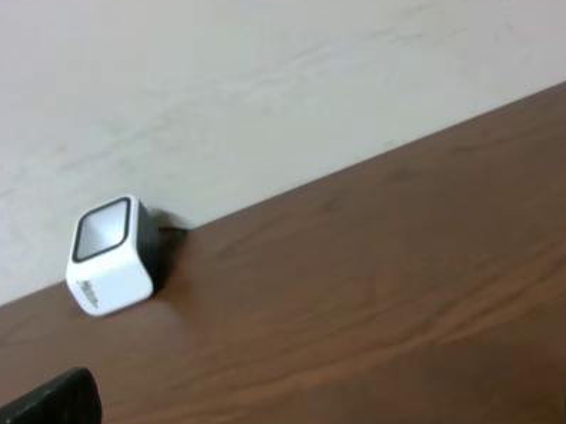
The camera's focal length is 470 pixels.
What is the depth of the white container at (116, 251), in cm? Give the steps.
Real size ≈ 11.3 cm
Edges: (66, 274), (159, 237)
Size in pixels = sqrt((159 - 66)^2 + (274 - 237)^2) = 100 px
Depth = focal length * real size / size in pixels = 470 * 11.3 / 100 = 53.1 cm
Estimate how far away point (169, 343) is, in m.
0.432
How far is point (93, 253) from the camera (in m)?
0.507
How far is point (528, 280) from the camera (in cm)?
33.2
